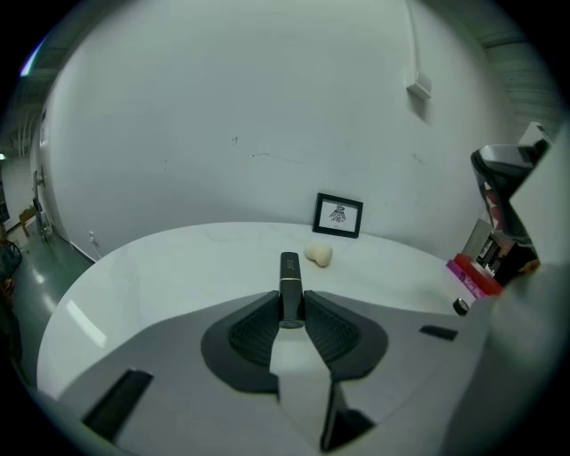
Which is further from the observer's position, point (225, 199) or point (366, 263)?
point (225, 199)

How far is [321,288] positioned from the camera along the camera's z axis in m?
0.209

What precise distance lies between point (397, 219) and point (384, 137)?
0.971 feet

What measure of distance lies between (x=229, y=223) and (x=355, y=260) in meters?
0.332

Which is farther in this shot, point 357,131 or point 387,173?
point 387,173

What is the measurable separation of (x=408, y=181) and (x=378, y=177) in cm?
13.5

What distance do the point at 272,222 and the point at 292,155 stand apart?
8.12 inches

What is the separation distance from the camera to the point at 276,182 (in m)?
0.371

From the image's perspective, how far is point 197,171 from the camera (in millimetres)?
349

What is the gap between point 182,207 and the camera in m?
0.395

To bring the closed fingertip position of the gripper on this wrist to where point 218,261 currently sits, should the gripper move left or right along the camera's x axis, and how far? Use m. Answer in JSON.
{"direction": "left", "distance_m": 0.127}

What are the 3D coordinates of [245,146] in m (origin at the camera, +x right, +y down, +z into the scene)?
(-0.112, -0.222, 0.328)

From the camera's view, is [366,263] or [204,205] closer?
[366,263]

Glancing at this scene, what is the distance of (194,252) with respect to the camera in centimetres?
22.3

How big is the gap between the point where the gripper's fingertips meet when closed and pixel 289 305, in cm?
1.5

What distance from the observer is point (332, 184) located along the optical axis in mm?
376

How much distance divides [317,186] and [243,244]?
259 millimetres

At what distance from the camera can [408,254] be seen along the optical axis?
371 millimetres

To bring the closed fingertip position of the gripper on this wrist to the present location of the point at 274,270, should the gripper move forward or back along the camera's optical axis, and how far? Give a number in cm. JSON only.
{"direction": "forward", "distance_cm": 11.9}

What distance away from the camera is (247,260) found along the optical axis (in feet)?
0.777

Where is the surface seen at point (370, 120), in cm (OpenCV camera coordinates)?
(24.5, -31.0, 29.1)

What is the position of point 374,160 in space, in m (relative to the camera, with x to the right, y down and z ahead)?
(0.268, -0.202, 0.342)

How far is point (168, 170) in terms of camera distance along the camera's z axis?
339 mm

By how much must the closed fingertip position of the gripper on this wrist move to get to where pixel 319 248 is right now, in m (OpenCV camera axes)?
(0.057, -0.011, 0.149)

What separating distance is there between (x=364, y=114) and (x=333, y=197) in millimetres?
267
